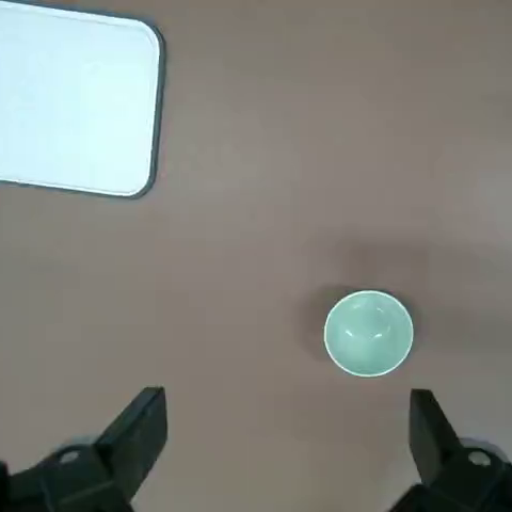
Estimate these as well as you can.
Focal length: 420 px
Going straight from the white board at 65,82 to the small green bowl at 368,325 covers 0.544m.
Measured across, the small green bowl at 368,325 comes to 0.121m.
